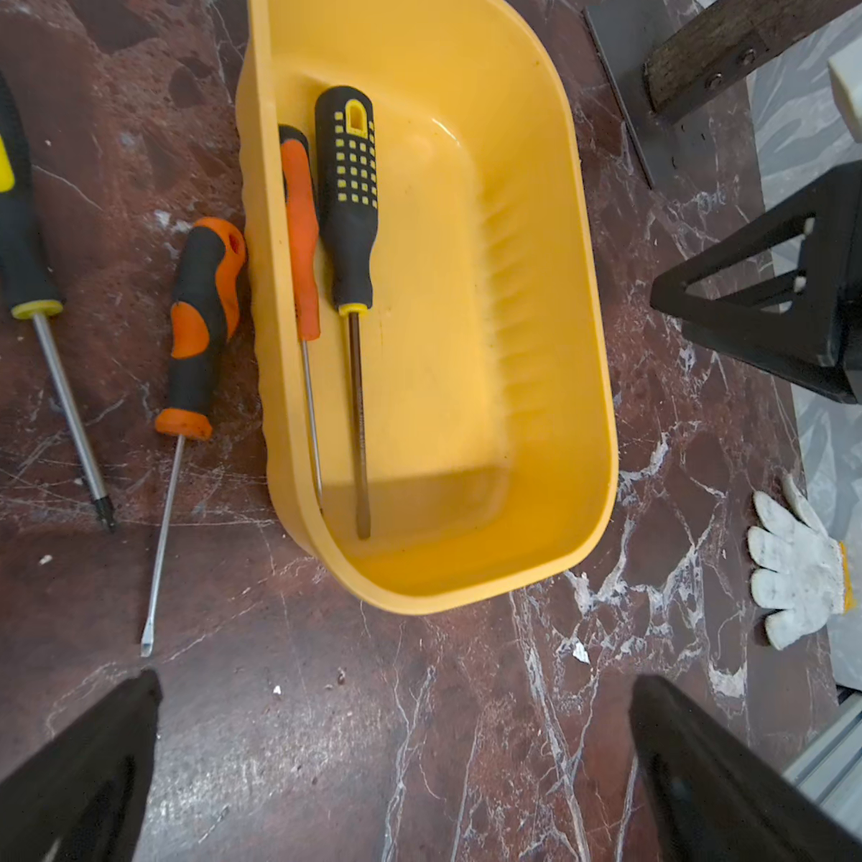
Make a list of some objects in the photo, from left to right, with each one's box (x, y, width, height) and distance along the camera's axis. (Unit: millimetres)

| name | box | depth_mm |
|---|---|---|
| screwdriver | [141, 217, 105, 440] | 177 |
| yellow plastic bin | [236, 0, 382, 613] | 272 |
| screwdriver | [279, 125, 44, 381] | 201 |
| screwdriver | [315, 85, 64, 454] | 211 |
| white glove | [748, 471, 97, 178] | 464 |

